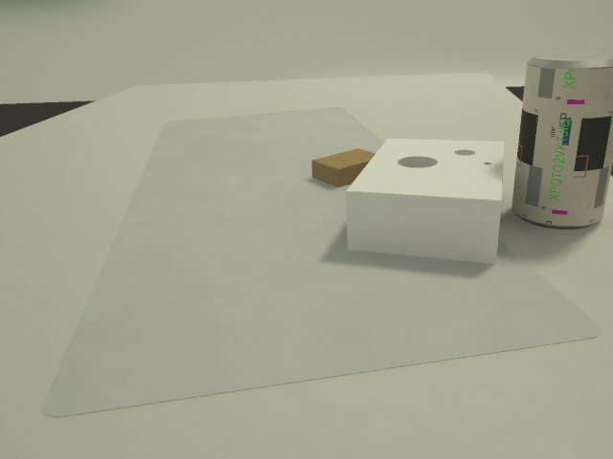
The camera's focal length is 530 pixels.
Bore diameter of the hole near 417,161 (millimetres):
31
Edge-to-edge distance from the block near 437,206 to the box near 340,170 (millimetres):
25
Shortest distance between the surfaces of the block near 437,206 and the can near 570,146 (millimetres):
10
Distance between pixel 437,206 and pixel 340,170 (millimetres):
169
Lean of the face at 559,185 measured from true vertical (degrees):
0
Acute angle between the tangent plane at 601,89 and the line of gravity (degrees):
0
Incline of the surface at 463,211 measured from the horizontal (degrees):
90
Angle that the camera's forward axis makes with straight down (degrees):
66
